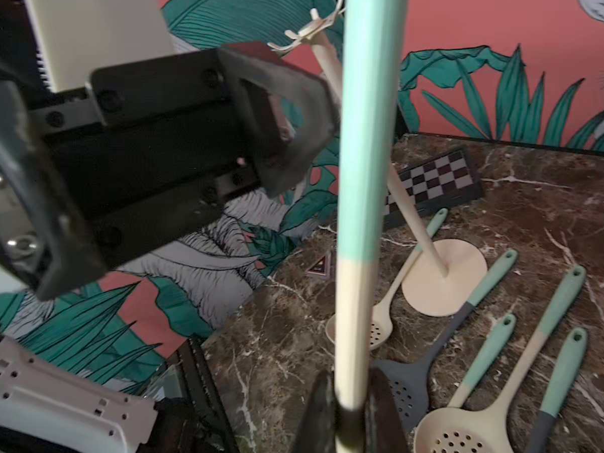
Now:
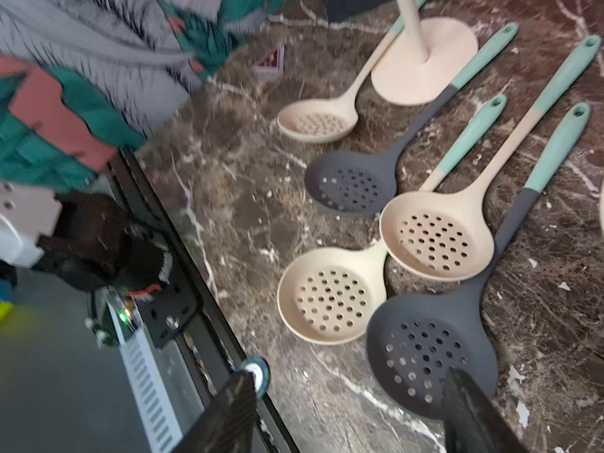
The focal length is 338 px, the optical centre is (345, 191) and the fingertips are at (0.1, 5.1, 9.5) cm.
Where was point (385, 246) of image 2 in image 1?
out of view
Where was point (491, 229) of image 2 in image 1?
[517, 452]
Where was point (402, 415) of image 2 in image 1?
out of view
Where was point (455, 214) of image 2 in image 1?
[483, 433]
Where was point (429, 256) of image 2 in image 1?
out of view
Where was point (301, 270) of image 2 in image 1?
out of view
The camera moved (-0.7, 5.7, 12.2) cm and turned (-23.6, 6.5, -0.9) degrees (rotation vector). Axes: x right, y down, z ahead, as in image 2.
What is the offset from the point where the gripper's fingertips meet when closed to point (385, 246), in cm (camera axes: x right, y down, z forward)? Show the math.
Same point in image 1: out of view, so can't triangulate
Estimated depth: about 29.1 cm
Right of the camera: about 3.5 cm
Down from the camera: about 4.4 cm
From the fingertips = (right, down, depth) - fingertips = (3.5, 4.4, 29.1) - (0.1, 5.1, 9.5) = (3.4, -0.7, 19.6) cm
Would closing now pinch that exact spot? no
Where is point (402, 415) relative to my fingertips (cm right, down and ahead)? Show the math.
Same point in image 1: out of view, so can't triangulate
Estimated depth: about 28.4 cm
Right of the camera: about 4.9 cm
Down from the camera: about 17.5 cm
From the fingertips = (right, down, depth) - fingertips = (4.9, 17.5, 28.4) - (0.1, 5.1, 9.5) = (4.8, 12.4, 18.9) cm
Would closing now pinch that exact spot? no
